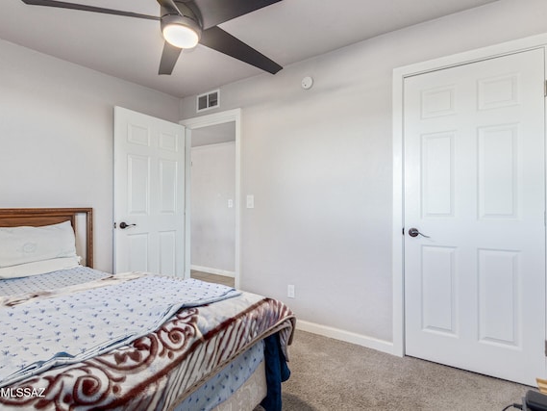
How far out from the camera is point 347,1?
192 cm

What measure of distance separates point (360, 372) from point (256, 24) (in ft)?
8.34

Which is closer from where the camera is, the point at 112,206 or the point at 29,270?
the point at 29,270

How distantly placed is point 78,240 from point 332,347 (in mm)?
2468

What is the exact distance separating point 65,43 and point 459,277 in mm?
3500

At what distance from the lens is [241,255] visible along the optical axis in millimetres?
3106

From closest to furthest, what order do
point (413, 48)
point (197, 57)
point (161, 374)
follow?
point (161, 374) < point (413, 48) < point (197, 57)

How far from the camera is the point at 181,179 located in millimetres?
3540

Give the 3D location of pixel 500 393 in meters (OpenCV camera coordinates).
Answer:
(1.36, 1.12, 1.79)

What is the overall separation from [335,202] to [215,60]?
5.46 feet

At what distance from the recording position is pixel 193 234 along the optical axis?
536 centimetres

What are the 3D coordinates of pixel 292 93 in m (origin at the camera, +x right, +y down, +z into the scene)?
(0.18, -1.04, 2.77)

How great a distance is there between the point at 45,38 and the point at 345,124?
2484mm

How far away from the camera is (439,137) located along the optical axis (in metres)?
2.11

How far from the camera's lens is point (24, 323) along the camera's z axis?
1.12 m

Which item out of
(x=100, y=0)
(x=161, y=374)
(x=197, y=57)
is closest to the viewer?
(x=161, y=374)

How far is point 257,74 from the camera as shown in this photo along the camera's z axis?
9.70ft

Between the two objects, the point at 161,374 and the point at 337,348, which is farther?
the point at 337,348

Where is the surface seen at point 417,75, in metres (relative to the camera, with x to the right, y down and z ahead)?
(1.06, -0.95, 2.19)

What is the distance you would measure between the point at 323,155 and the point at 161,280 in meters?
1.65

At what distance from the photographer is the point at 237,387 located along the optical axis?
4.44ft

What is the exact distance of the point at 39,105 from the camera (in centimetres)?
252

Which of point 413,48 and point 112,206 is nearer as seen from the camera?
point 413,48
